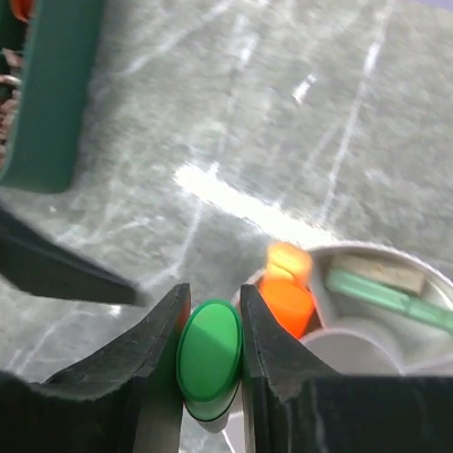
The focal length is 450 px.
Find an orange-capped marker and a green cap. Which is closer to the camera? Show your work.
Orange-capped marker: pixel (290, 303), depth ≈ 21.0 cm
Green cap: pixel (210, 343), depth ≈ 9.3 cm
Comparison: 9.3 < 21.0
Closer to the camera: green cap
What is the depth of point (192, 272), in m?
0.37
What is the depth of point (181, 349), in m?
0.09
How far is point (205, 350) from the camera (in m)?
0.09
